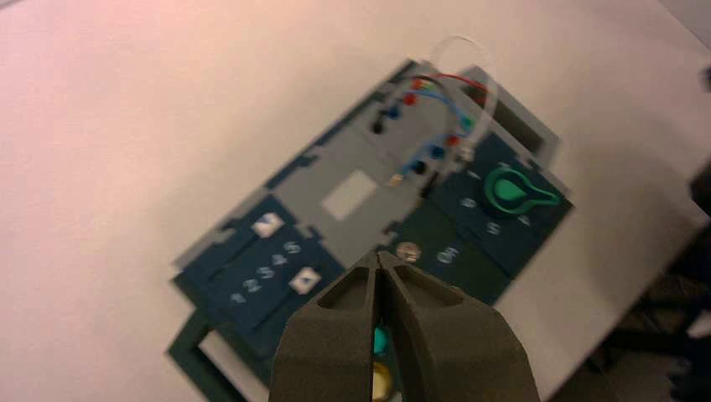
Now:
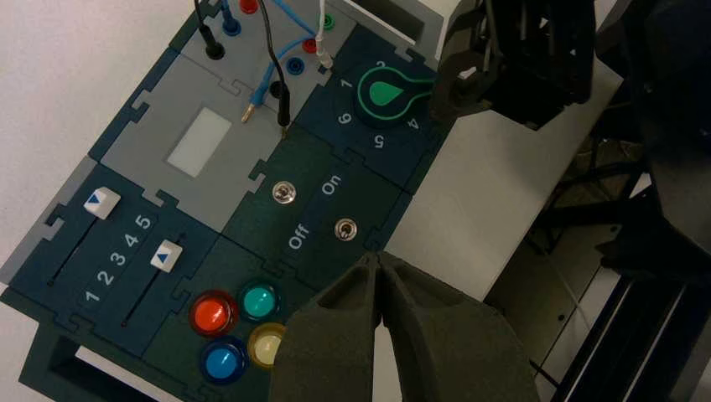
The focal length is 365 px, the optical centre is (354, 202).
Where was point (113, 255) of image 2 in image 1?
[261, 269]
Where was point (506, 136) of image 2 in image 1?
[590, 248]
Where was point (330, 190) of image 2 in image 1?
[447, 259]
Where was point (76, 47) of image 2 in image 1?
[254, 97]
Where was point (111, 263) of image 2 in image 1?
[258, 275]
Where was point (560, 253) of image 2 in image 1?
[619, 375]
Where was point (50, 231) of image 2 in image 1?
[221, 237]
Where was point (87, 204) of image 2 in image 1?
[257, 223]
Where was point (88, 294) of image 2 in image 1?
[235, 295]
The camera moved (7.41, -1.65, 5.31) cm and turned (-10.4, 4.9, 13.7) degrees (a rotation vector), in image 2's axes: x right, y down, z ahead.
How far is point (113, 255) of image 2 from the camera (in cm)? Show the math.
Match in image 1: (261, 269)
Lens distortion: small
Corrected for the turn = (261, 269) rotated by (10.4, -4.9, -13.7) degrees = (241, 227)
Shift in x = 241 - 113 = 128 px
Pixels from centre = 241 - 354 = -113 px
Depth = (focal length × move right - pixels from centre × move ahead) / shift = (365 × 7.41 - (-113) × 5.31) / 128 = (2704.65 - (-600.03)) / 128 = 3304.68 / 128 = 25.8 cm
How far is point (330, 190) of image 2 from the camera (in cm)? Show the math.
Match in image 1: (447, 259)
Lens distortion: small
Corrected for the turn = (447, 259) rotated by (10.4, -4.9, -13.7) degrees = (417, 173)
Shift in x = 417 - 330 = 87 px
Pixels from centre = 417 - 354 = 63 px
Depth = (focal length × move right - pixels from centre × move ahead) / shift = (365 × 7.41 - 63 × 5.31) / 87 = (2704.65 - 334.53) / 87 = 2370.12 / 87 = 27.2 cm
